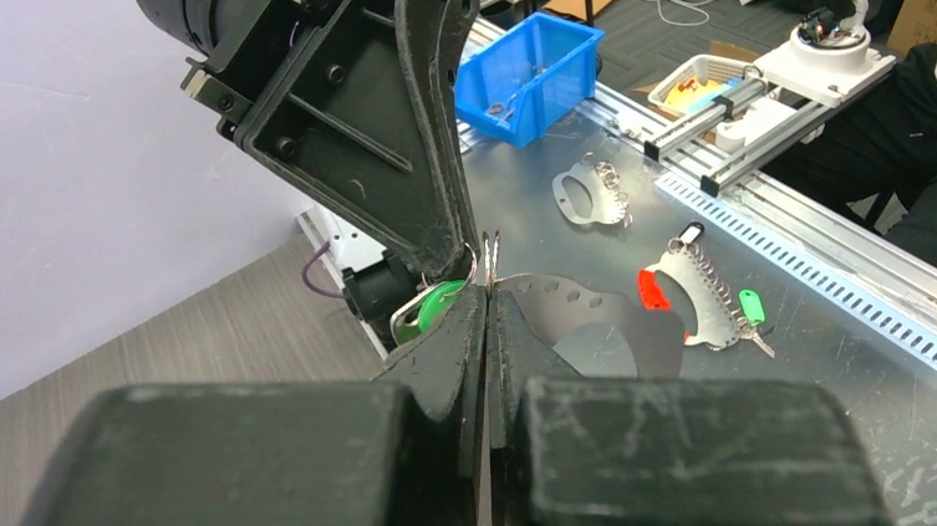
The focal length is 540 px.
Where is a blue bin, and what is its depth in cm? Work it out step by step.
Pixel: (534, 97)
Opposite edges: (469, 122), (598, 31)
Size in pixels = √((598 − 469)² + (122 − 31)²) = 158 px
Physical size ≈ 26.6 cm
Distance from the camera = focal length × physical size / size in pixels = 540 × 26.6 / 158 = 90.9 cm
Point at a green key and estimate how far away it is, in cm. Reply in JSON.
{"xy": [747, 296], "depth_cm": 64.3}
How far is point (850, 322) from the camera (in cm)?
60.4
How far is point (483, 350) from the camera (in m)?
0.099
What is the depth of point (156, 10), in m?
0.231
